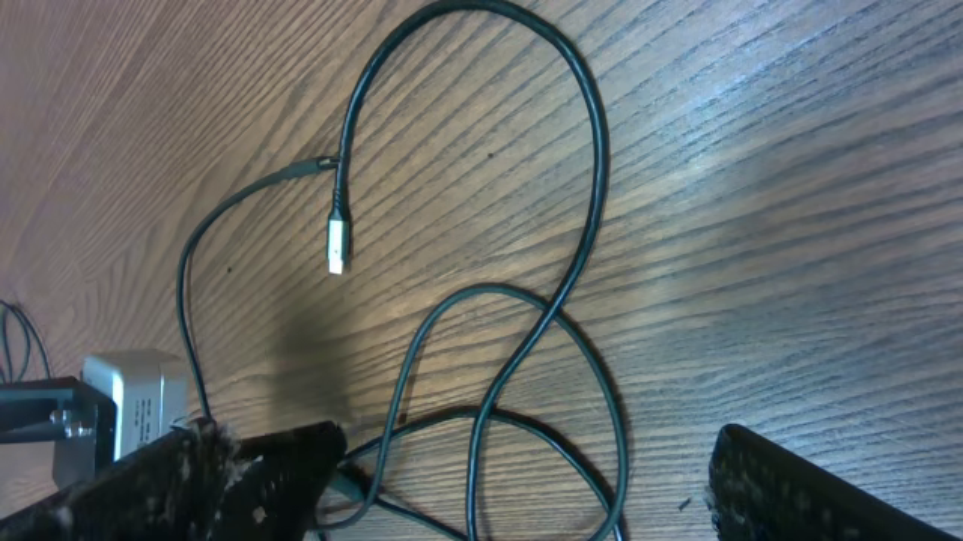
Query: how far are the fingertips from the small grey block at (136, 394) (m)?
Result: Around 0.144 m, I'd say.
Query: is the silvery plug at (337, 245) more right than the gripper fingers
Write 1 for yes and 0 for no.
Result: 0
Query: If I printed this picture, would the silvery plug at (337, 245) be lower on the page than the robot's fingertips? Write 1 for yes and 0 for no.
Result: 0.
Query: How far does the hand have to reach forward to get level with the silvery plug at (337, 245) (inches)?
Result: 6.1 in from the fingertips.
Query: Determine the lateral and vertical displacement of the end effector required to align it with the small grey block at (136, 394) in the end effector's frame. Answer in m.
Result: Shift 0.122 m to the left and 0.042 m down.
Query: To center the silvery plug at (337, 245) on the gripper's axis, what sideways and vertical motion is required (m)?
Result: To center the silvery plug at (337, 245) on the tool axis, the gripper moves 0.071 m to the left and 0.021 m down.
